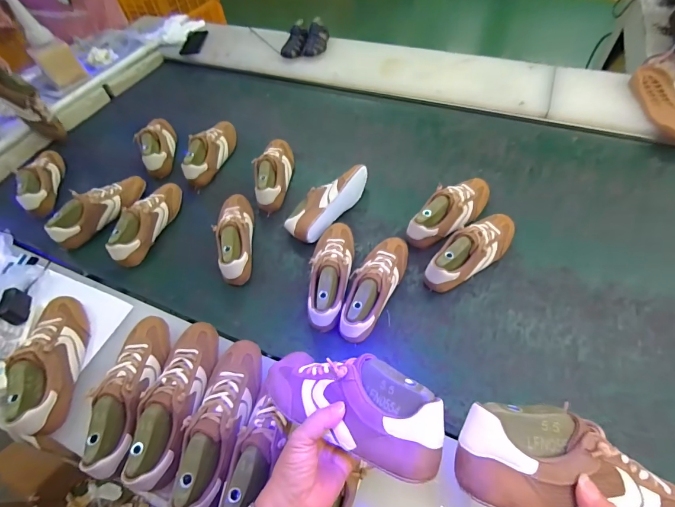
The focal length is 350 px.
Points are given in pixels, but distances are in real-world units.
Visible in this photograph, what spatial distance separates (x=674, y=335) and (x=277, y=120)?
3.461 ft

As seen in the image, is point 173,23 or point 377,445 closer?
point 377,445

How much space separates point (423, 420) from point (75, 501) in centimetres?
138.6

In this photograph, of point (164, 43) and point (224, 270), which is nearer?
point (224, 270)

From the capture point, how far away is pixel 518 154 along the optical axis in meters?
0.908

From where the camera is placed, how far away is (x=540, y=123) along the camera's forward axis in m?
0.972

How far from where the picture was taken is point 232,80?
1.268 meters

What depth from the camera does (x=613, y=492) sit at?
0.290 metres

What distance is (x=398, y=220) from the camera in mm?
822

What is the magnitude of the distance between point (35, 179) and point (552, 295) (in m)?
1.224

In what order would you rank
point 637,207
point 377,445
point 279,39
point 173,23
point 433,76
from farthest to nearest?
1. point 173,23
2. point 279,39
3. point 433,76
4. point 637,207
5. point 377,445

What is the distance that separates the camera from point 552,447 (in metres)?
0.307

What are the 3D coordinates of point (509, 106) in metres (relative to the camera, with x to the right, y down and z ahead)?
(0.488, -0.418, 0.996)

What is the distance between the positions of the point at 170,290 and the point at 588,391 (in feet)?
2.639

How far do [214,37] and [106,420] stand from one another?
1.339m

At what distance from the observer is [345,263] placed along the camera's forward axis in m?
0.668

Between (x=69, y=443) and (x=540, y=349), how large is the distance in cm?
80.8

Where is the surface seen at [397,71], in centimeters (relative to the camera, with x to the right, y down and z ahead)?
(19.3, -58.2, 112.4)

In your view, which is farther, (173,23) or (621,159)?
(173,23)

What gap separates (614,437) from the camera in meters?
0.536

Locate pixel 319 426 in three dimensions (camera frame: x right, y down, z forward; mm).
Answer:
(-18, 173, 351)

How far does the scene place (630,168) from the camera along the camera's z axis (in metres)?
0.868

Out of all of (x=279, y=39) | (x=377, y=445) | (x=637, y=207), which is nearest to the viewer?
(x=377, y=445)
